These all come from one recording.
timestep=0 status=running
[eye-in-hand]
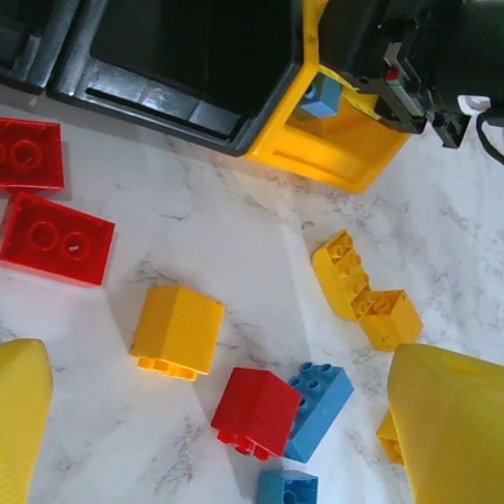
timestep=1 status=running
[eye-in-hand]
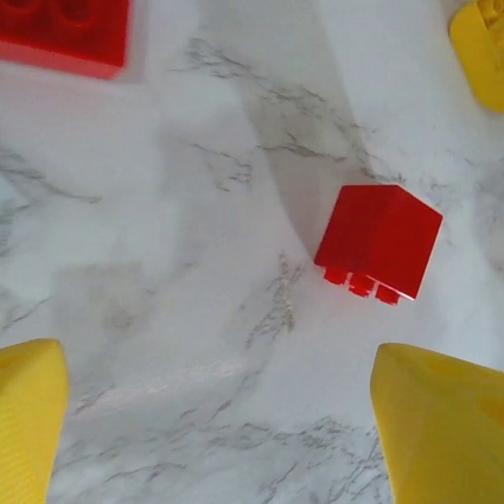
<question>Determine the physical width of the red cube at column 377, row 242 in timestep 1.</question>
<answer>44 mm wide.</answer>
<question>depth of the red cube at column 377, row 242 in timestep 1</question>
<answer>Roughly 179 mm from the viewpoint.</answer>
